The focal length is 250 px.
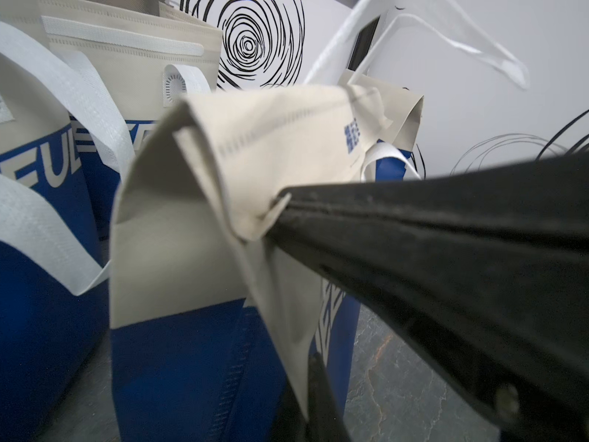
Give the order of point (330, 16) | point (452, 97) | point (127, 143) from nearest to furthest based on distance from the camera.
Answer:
point (127, 143) → point (452, 97) → point (330, 16)

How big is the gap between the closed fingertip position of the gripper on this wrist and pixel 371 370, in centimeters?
25.4

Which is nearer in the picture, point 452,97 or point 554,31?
point 554,31

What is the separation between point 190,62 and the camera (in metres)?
0.249

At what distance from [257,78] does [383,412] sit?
677 millimetres

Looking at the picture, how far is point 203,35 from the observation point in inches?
9.71

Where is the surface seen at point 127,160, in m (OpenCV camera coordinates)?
(-0.105, -0.036, 0.161)

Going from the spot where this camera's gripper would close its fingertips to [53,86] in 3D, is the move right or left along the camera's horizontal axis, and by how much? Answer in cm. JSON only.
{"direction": "left", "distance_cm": 12.0}

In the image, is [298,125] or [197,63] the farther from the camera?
[197,63]

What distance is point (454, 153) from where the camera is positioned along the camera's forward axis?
0.525 m

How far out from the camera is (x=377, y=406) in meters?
0.266

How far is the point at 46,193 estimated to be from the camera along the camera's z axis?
16.1 centimetres

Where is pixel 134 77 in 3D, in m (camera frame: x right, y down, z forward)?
(-0.144, -0.121, 0.231)

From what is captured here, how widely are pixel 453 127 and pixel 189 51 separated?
1.733 feet

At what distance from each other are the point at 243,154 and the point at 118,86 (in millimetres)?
251

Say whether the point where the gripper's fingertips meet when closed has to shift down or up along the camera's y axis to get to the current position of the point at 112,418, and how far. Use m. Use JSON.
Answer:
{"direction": "down", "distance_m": 0.101}

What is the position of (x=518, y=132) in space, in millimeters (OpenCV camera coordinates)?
(407, -150, 430)

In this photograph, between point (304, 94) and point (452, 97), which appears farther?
point (452, 97)

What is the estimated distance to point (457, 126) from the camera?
0.516m

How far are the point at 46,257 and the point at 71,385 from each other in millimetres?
189

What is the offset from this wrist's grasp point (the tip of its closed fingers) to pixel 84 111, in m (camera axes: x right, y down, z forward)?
(-0.115, -0.106, 0.042)

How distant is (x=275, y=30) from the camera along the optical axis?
0.593 m

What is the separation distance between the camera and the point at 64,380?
19.5 cm

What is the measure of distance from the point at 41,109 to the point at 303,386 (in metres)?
0.208

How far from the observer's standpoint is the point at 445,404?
28.7 centimetres

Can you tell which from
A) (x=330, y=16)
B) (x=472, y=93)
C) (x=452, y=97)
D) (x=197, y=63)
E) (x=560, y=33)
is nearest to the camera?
(x=197, y=63)

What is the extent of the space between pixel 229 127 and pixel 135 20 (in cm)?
24.0
